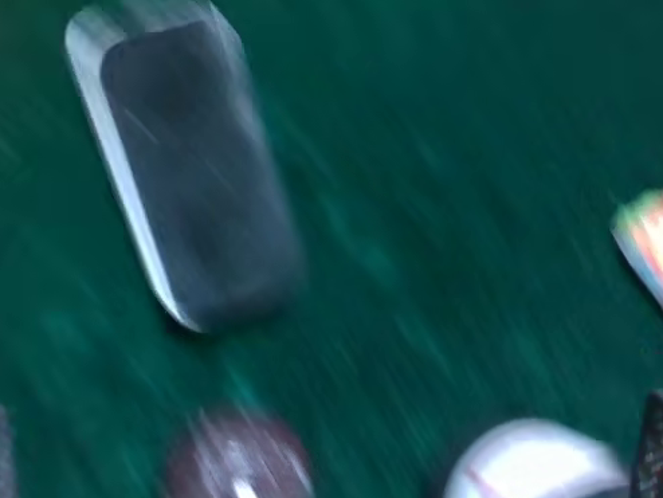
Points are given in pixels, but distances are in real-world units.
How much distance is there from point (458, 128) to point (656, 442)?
277mm

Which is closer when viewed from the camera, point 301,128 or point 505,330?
point 301,128

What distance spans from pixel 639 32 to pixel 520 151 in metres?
0.085

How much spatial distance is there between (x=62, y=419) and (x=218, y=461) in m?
0.069

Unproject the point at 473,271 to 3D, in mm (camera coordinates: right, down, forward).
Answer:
(65, 11, 380)

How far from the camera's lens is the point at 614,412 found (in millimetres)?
406

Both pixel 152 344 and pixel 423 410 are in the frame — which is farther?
pixel 423 410

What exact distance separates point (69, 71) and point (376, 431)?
202 mm

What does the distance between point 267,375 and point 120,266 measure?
0.078 m

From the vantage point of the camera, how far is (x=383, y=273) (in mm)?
366

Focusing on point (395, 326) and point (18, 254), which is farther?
point (395, 326)

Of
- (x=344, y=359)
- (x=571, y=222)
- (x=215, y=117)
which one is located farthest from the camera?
(x=571, y=222)

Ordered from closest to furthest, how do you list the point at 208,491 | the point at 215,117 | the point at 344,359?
the point at 208,491
the point at 215,117
the point at 344,359

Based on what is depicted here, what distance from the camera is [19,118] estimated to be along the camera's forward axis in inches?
12.41

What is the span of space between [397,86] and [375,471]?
0.172 m

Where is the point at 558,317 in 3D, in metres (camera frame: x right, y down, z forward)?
(0.108, 0.032, 0.394)

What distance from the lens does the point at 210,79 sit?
1.084ft

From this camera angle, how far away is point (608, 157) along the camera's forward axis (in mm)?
398

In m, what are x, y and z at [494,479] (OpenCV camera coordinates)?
(0.067, 0.095, 0.341)

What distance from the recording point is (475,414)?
384 mm

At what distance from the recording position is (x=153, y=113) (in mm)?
323

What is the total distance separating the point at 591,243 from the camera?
398mm

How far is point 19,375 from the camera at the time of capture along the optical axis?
32.0 centimetres
